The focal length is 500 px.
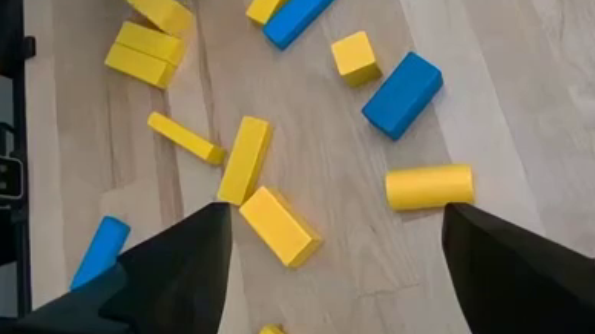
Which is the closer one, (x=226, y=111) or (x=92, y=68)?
(x=226, y=111)

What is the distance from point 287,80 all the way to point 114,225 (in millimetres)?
208

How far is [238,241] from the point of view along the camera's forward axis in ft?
1.394

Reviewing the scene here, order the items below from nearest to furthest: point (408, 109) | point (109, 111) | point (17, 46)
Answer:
1. point (408, 109)
2. point (109, 111)
3. point (17, 46)

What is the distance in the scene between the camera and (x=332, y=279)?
15.40 inches

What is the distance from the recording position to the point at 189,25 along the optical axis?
48.4cm

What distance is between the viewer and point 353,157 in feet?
1.321

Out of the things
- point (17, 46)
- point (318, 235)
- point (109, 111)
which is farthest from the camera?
point (17, 46)

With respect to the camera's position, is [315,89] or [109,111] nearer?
[315,89]

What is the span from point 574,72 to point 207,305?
357mm

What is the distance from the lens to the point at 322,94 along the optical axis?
0.422 meters

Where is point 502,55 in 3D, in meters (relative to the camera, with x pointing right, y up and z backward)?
(0.157, 0.086, -0.376)

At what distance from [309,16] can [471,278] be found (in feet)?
1.209

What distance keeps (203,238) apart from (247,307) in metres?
0.344

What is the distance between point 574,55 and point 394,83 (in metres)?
0.131

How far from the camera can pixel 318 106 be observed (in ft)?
1.382

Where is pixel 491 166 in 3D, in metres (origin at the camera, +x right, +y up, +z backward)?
(0.142, 0.001, -0.365)

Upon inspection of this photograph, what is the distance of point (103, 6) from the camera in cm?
53.2

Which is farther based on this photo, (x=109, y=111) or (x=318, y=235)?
(x=109, y=111)

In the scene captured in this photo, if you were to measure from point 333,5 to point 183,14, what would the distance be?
0.148 metres

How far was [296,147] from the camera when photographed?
42.2 centimetres

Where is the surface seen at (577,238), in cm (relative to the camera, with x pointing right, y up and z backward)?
(18.9, -4.8, -33.7)

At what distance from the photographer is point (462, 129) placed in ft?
1.235
